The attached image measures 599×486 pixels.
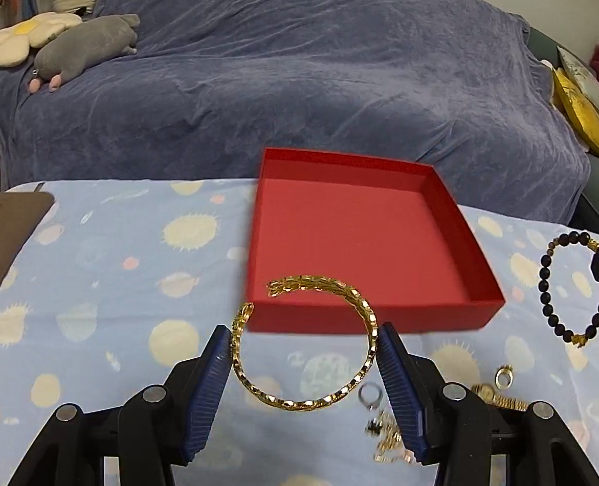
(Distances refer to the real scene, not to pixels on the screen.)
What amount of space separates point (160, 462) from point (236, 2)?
1.29 m

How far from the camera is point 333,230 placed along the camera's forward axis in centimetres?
36.9

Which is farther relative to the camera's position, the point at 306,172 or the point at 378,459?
the point at 306,172

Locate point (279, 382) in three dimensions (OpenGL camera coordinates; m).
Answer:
(-0.017, -0.110, -0.234)

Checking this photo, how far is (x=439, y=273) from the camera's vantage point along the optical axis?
33.8 cm

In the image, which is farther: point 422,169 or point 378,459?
point 422,169

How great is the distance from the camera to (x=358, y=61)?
958 mm

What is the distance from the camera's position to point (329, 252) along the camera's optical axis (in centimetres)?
34.4

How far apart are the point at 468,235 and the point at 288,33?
97.6 centimetres

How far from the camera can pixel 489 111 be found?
866mm

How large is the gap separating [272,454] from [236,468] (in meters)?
0.03

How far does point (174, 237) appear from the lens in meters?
0.33

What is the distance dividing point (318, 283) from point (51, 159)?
3.369ft

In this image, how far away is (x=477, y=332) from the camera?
28.3 centimetres

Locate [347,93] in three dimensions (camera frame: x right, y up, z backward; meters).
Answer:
(0.123, 0.396, -0.766)

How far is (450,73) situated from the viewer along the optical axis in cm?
98.2

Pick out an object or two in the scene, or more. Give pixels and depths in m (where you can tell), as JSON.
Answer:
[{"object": "gold cuff bracelet", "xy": [304, 345]}, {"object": "slate-blue throw", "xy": [304, 78], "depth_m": 0.778}, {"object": "red box", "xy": [360, 242], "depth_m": 0.361}, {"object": "table", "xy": [109, 267], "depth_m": 0.290}, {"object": "silver ring", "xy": [373, 393]}, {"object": "gold watch", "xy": [499, 398], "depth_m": 0.231}]

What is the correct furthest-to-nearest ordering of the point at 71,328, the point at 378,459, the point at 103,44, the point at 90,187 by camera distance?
1. the point at 103,44
2. the point at 90,187
3. the point at 71,328
4. the point at 378,459
